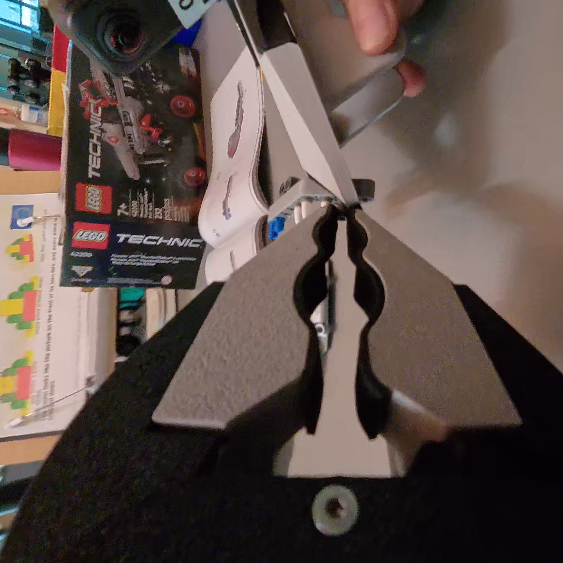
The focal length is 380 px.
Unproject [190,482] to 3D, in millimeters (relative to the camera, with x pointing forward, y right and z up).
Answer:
(61, -13, -29)

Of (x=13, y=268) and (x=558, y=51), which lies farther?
(x=13, y=268)

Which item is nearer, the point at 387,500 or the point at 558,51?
the point at 387,500

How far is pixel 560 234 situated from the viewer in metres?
0.13

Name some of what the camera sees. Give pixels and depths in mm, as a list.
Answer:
- open instruction booklet [234, 152]: 396 mm
- dark lego box [132, 172]: 432 mm
- lego beam [298, 193]: 155 mm

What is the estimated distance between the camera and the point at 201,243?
0.47 meters

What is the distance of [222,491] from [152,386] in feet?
0.09

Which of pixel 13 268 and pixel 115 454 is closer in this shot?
pixel 115 454

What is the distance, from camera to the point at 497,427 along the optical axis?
6.2 centimetres

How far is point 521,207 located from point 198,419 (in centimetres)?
14.7

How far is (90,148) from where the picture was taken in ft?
1.36

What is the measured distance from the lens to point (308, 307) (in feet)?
0.35

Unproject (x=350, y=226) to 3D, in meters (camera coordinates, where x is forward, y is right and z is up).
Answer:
(0.123, 0.023, 0.019)

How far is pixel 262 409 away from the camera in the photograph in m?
0.07

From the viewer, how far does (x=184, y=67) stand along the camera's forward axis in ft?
1.64

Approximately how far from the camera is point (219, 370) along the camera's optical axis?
0.255 feet

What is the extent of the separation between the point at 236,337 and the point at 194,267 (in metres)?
0.41

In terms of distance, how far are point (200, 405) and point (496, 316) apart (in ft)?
0.21
